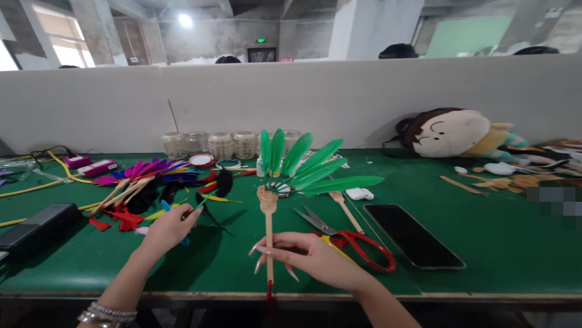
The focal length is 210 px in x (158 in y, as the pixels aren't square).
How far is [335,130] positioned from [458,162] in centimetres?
39.3

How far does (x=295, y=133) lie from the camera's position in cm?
73.9

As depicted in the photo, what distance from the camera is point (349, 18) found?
1.738 m

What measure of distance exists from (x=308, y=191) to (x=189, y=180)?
16.20 inches

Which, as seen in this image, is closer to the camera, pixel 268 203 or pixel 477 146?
pixel 268 203

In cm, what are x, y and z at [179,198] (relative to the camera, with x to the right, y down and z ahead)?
(-27.6, 11.4, 47.9)

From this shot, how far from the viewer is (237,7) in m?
4.611

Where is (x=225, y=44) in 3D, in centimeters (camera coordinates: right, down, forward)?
(-205.7, -501.9, 603.0)

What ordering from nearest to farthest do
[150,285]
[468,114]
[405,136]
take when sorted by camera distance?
[150,285] < [468,114] < [405,136]

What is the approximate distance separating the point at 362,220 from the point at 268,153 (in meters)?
0.297

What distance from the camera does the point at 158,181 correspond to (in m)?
0.525

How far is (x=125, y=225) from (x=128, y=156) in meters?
0.526

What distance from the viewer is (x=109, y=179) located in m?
0.527

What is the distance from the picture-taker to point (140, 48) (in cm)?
528.4

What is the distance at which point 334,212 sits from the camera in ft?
1.603

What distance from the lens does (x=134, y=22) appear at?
4.516 meters

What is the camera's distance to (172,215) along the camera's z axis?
33.9 centimetres

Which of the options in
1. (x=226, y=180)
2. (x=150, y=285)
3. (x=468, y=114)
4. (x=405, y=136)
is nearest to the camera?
(x=150, y=285)

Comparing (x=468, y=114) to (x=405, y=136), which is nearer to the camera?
(x=468, y=114)

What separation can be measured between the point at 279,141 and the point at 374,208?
331 millimetres

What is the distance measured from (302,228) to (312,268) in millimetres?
161

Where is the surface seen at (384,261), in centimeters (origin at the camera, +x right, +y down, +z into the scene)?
(13.7, 19.7, 37.8)

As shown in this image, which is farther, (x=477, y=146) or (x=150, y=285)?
(x=477, y=146)
